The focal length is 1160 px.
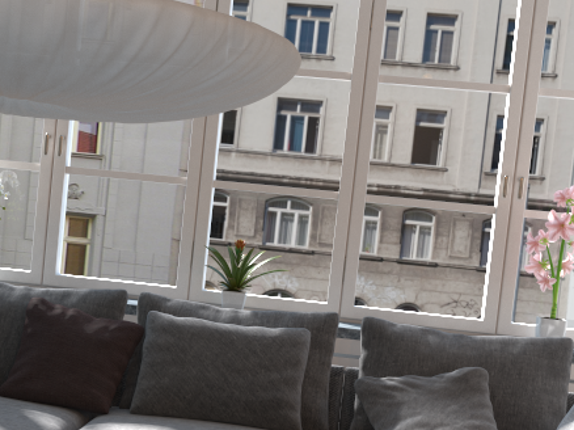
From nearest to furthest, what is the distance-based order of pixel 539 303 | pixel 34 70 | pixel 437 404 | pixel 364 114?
pixel 34 70 → pixel 437 404 → pixel 364 114 → pixel 539 303

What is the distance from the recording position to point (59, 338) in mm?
4472

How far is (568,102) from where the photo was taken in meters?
57.2

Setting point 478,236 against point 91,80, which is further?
point 478,236

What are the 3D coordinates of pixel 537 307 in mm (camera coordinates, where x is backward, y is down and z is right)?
(-56587, 4461, 11915)

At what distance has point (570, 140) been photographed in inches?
2242

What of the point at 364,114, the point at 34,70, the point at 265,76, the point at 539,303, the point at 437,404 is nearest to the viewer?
the point at 34,70

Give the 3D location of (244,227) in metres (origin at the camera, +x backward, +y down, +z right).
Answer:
(-61.33, 0.67, -2.26)

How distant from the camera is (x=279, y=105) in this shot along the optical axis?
201ft

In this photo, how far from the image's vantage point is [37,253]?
17.4 ft

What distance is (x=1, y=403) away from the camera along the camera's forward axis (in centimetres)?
425

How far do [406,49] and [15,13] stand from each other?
58.4m

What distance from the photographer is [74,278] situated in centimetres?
529

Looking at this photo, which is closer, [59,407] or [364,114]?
[59,407]

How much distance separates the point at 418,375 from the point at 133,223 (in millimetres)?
57757

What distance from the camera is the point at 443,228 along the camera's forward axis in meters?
58.5

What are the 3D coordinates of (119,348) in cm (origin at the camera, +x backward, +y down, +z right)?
(-449, 52, -65)

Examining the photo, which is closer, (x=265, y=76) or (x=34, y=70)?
(x=34, y=70)

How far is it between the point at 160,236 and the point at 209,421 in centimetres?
5721

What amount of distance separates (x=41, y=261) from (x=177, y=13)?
10.2 ft

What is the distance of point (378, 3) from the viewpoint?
17.2 ft

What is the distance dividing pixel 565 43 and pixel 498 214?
5421cm

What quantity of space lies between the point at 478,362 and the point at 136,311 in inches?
57.3
